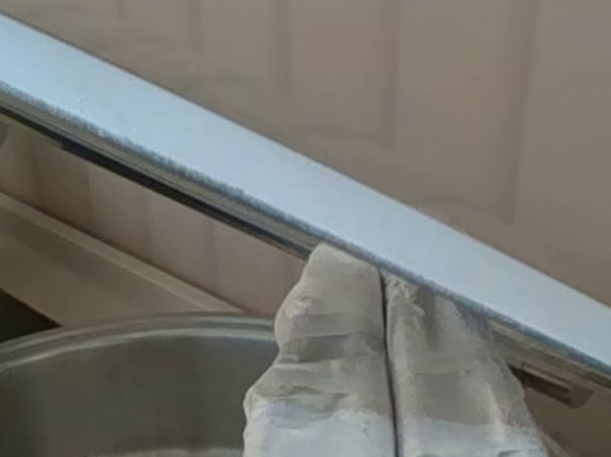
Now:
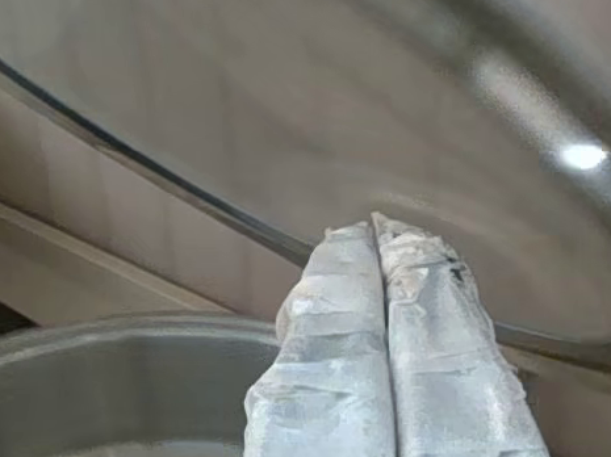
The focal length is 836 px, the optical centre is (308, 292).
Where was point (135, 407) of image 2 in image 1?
[177, 416]
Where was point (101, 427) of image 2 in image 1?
[140, 435]
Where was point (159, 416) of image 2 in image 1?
[201, 426]
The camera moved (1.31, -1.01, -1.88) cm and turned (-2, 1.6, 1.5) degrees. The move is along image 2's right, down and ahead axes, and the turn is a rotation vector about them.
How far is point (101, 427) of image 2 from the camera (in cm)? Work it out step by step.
In image 1: (140, 435)
Lens distortion: small
Corrected for the turn = (140, 435) rotated by (2, -1.6, -1.5) degrees = (120, 411)
Shift in x = 120 − 101 = 19 px
Pixels from centre = 120 − 308 = -188 px
Depth = (focal length × move right − pixels from centre × move ahead) / shift = (836 × 1.31 − (-188) × (-1.88)) / 19 = (1095.16 − 353.44) / 19 = 741.72 / 19 = 39.0 cm
